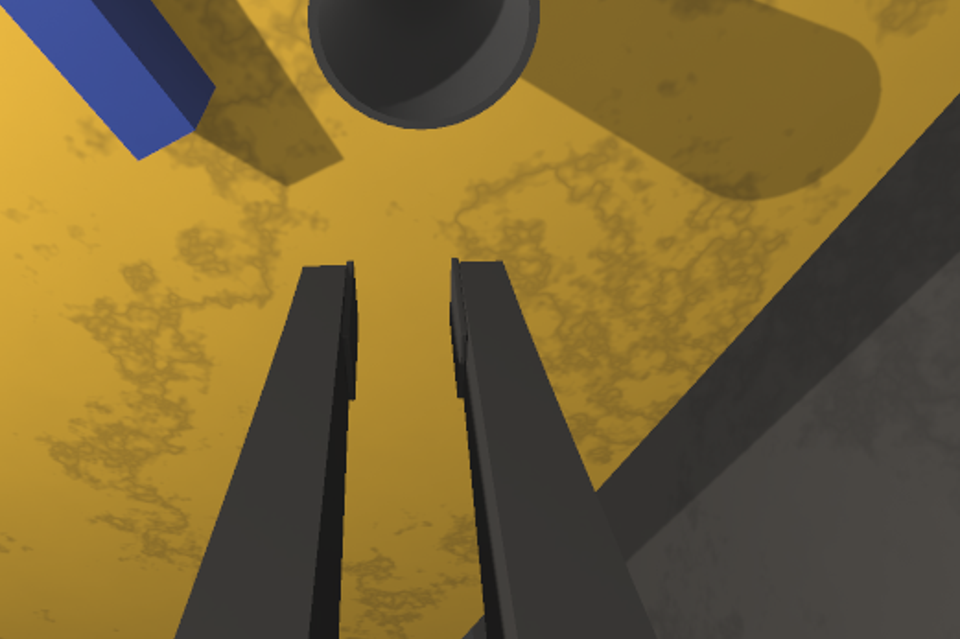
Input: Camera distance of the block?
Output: about 255 mm
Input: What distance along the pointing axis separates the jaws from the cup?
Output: about 195 mm
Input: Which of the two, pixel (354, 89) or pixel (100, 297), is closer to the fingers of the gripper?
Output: pixel (354, 89)
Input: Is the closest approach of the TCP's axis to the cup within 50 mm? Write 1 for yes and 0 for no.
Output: 1
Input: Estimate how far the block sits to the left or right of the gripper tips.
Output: 106 mm left
